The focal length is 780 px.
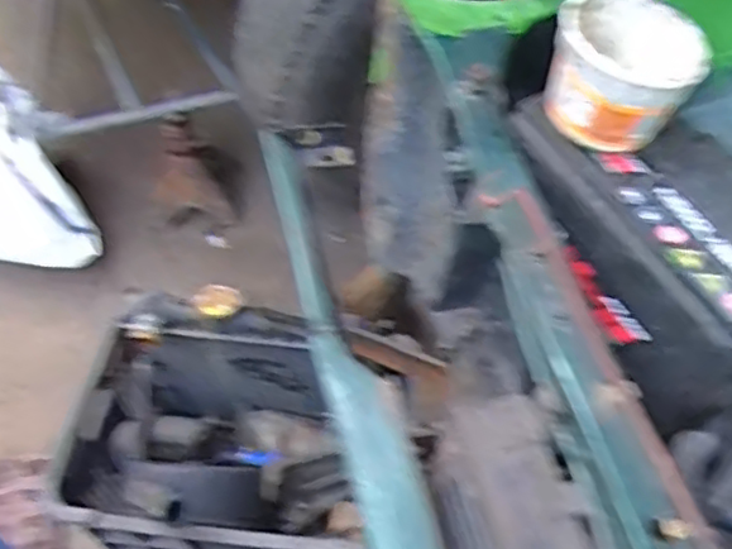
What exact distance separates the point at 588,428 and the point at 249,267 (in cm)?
144.1

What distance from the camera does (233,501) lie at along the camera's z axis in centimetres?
125.0

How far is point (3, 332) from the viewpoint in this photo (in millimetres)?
1773

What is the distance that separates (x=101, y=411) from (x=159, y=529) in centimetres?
25.2

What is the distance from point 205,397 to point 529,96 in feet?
3.366

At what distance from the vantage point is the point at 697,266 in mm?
499

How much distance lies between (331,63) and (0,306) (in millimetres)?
941

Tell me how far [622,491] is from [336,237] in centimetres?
151.0

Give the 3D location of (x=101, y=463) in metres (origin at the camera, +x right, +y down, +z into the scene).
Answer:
(-0.432, 0.311, 1.336)

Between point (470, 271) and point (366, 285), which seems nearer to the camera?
point (470, 271)

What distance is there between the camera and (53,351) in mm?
1709

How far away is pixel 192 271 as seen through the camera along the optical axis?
181.8cm

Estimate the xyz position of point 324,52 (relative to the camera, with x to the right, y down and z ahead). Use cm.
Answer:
(-7.4, -40.1, 141.7)

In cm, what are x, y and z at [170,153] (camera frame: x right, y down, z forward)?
(-44.4, -27.6, 182.8)

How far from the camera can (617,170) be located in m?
0.546

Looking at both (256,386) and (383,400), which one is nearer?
(383,400)

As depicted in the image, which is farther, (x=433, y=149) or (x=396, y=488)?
(x=433, y=149)

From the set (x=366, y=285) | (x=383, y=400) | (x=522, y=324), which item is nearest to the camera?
(x=522, y=324)

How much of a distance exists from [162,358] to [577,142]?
3.188ft

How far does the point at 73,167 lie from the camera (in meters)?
1.823

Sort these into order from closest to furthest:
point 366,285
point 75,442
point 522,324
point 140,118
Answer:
point 522,324, point 75,442, point 366,285, point 140,118

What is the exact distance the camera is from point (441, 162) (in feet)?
2.366

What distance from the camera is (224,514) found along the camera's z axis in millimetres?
1242
